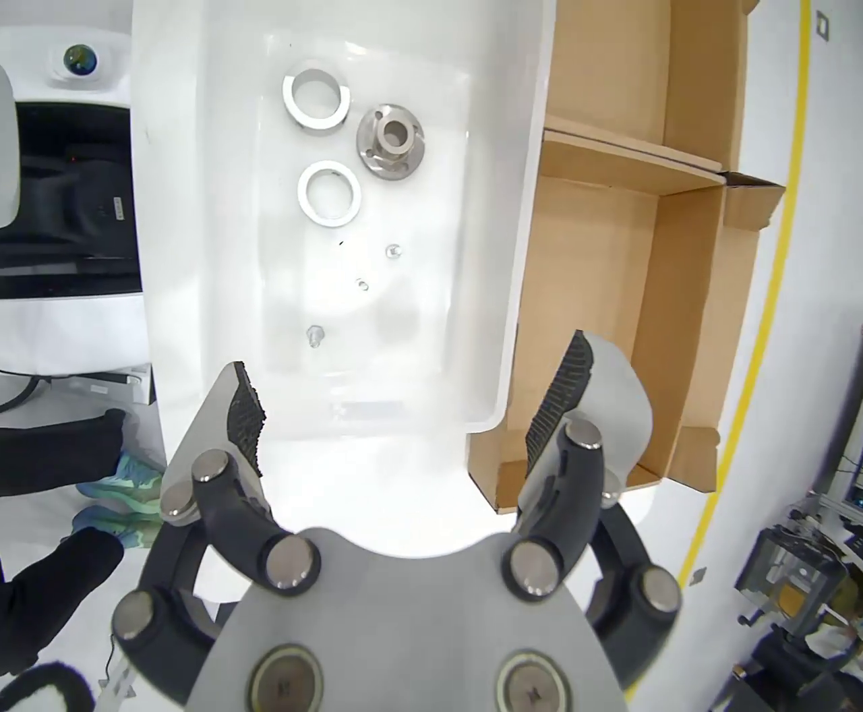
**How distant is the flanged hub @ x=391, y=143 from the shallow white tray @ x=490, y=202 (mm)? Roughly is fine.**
92 mm

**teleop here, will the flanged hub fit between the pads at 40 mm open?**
No

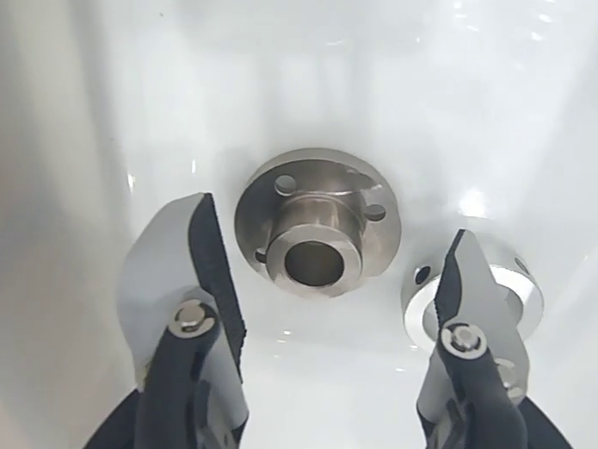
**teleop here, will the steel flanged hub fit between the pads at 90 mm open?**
Yes

